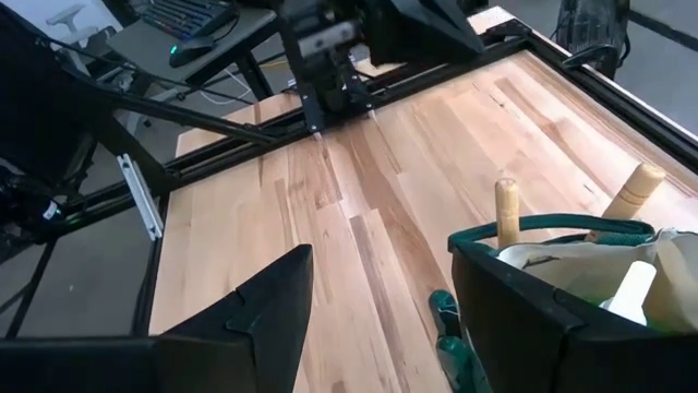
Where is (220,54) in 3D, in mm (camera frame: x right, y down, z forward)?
(-350, -370, 910)

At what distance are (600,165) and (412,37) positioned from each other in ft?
1.178

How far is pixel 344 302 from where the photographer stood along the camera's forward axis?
438 millimetres

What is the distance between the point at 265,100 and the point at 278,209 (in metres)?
0.333

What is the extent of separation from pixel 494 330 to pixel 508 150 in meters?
0.483

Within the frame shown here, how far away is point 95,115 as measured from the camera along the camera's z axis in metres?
0.544

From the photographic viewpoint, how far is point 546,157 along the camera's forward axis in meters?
0.487

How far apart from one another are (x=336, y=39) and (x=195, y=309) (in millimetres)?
423

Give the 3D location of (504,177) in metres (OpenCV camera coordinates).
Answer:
(0.205, -0.027, 0.486)

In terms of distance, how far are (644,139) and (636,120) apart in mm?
29

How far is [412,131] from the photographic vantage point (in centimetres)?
59.5

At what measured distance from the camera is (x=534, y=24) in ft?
7.149

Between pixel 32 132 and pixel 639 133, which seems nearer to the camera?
pixel 639 133

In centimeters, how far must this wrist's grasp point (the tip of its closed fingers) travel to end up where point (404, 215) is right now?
39.0

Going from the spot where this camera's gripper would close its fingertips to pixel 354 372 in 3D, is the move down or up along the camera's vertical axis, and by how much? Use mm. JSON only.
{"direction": "down", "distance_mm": 173}

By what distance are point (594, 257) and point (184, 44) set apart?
0.995 metres

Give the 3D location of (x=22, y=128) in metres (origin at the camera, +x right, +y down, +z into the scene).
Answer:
(-2.338, -0.480, 2.450)

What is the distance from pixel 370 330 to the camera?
407 mm

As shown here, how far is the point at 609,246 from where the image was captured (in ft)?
0.832

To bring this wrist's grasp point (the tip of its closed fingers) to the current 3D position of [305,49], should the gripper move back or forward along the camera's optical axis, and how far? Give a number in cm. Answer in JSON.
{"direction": "forward", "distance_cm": 13.2}

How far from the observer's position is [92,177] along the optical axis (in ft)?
8.765

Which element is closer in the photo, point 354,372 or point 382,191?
point 354,372

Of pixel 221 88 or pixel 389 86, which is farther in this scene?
pixel 221 88

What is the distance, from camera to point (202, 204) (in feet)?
2.076

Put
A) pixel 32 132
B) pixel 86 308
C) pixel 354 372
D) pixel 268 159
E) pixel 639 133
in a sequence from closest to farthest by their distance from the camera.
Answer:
pixel 354 372
pixel 639 133
pixel 268 159
pixel 86 308
pixel 32 132

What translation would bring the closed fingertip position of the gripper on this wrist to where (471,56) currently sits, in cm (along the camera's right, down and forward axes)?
(6.1, -10.6, 10.9)

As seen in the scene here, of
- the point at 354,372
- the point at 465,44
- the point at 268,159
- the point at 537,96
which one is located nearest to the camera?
the point at 465,44
